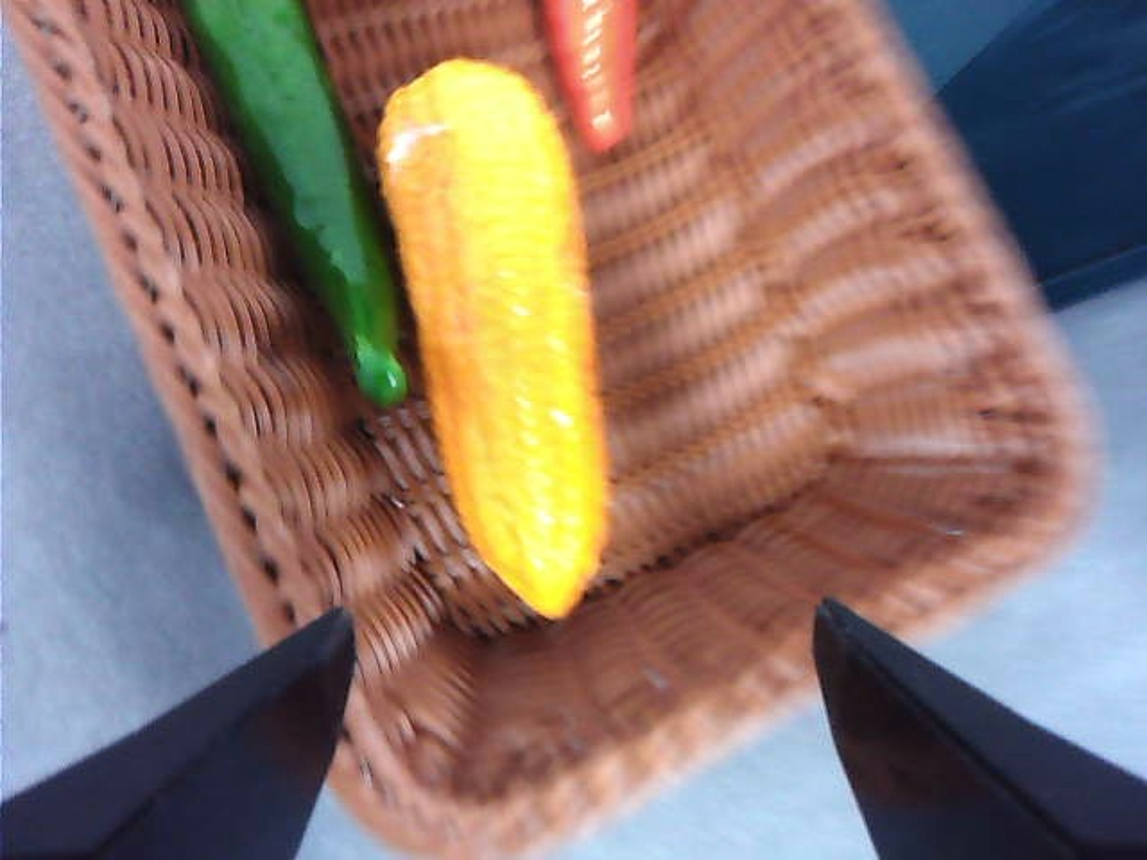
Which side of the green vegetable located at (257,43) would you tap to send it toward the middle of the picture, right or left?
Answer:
left
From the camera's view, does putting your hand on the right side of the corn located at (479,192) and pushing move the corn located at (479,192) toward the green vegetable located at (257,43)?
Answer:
yes
